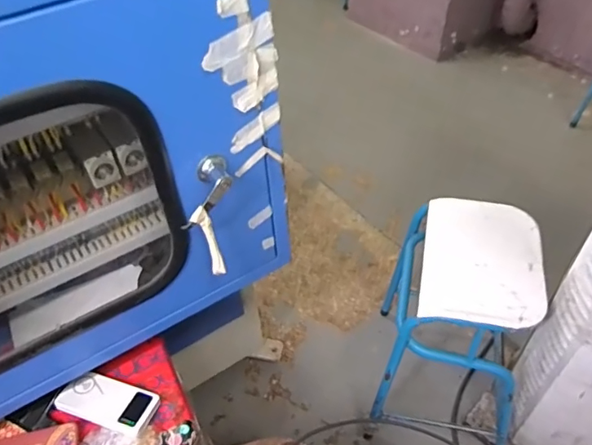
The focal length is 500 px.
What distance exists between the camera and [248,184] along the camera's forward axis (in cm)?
69.9

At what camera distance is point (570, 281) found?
2.892 feet

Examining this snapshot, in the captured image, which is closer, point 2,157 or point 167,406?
point 2,157

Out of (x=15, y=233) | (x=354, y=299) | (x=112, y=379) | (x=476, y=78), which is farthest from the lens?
(x=476, y=78)

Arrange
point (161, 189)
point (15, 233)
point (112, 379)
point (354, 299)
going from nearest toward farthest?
point (161, 189)
point (15, 233)
point (112, 379)
point (354, 299)

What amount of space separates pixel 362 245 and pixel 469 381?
0.563m

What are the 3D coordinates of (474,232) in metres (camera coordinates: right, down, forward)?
(0.365, 0.021, 1.031)

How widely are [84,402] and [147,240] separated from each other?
0.272 metres

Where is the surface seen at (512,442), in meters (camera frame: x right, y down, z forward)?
(0.521, 0.528, 1.176)

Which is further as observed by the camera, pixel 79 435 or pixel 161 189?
pixel 79 435

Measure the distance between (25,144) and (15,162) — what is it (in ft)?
0.085

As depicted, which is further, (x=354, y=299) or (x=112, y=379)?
(x=354, y=299)

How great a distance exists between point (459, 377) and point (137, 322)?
3.033ft

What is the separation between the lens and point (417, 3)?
8.258 feet

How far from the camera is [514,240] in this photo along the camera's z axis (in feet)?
3.284

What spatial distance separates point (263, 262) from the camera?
0.828m

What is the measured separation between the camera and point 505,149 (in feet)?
7.154

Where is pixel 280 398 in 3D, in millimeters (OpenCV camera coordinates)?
(-42, 471, 1314)

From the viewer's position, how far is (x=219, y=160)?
2.127 ft

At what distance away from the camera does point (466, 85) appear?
2.577 meters

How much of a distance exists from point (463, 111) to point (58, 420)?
2215mm

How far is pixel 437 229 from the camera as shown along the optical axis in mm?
1049

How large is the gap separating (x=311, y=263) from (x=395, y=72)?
4.804ft
